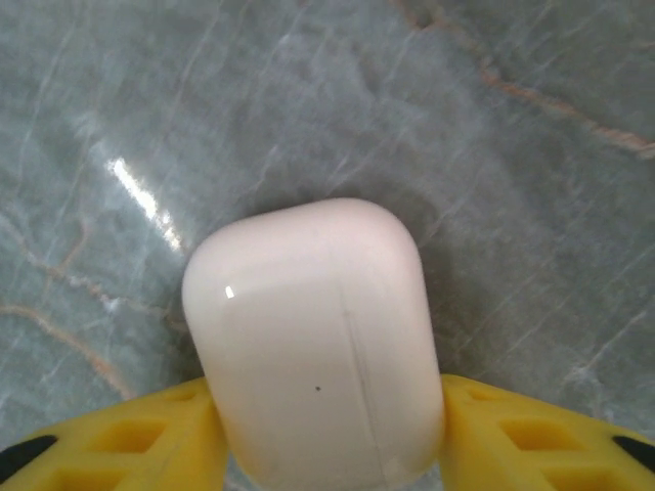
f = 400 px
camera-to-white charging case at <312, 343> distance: 3 inches.
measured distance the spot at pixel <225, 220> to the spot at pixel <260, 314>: 1 inch.
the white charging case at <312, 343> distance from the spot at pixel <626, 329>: 3 inches.
